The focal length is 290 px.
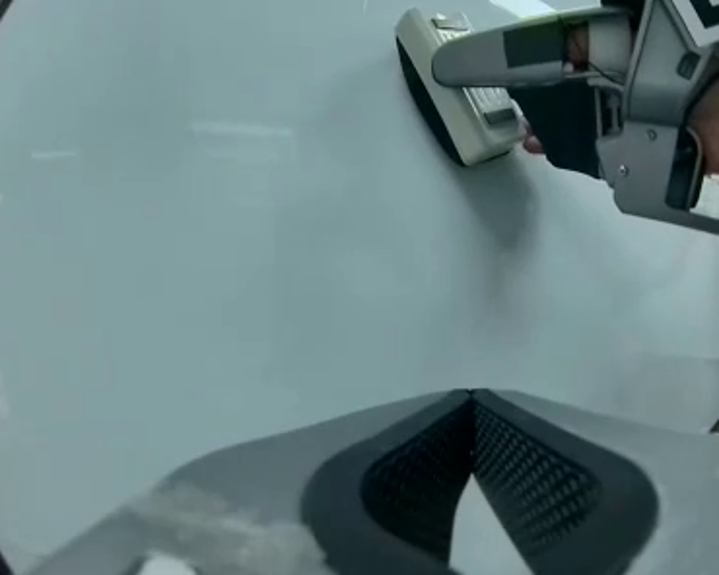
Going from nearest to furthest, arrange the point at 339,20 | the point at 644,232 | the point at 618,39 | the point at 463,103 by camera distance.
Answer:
the point at 618,39 < the point at 463,103 < the point at 339,20 < the point at 644,232

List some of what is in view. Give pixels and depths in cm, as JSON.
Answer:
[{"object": "eraser", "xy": [461, 121], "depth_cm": 14.5}]

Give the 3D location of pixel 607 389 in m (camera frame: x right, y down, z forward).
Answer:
(0.214, 0.106, 0.203)

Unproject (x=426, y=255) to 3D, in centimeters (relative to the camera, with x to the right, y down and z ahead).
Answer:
(4.1, -2.0, 18.1)

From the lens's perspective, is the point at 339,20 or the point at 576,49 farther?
the point at 339,20

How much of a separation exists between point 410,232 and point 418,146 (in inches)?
2.44

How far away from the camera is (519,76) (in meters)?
0.101

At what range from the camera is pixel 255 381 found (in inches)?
6.38

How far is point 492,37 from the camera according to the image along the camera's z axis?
3.91 inches

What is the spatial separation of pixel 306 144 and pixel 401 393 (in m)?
0.160

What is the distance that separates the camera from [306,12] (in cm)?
17.1

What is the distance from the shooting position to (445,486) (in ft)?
0.300

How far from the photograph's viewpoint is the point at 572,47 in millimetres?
80

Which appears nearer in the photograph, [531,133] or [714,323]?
[531,133]

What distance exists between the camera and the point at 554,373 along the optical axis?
0.639 ft

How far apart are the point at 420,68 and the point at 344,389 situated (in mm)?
191

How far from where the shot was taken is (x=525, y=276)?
0.635 feet

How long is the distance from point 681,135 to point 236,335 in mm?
241
